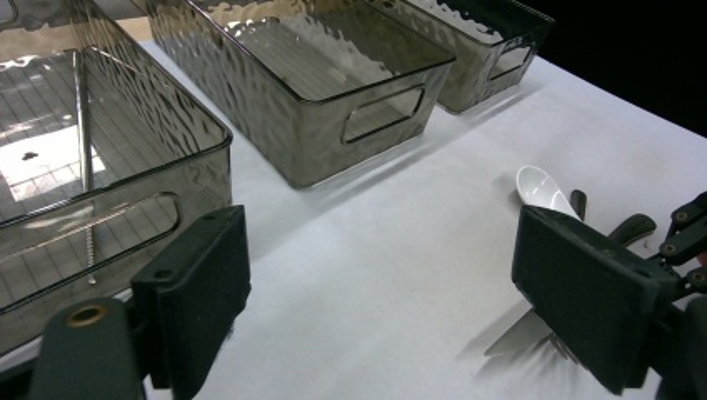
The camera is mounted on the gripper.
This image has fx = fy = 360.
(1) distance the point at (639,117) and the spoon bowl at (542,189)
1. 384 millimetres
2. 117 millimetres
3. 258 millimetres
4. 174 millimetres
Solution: 3.
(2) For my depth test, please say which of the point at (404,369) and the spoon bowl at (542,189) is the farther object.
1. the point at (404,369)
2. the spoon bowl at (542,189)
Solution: 2.
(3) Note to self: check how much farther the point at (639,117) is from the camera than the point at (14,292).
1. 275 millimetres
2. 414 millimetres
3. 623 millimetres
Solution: 1.
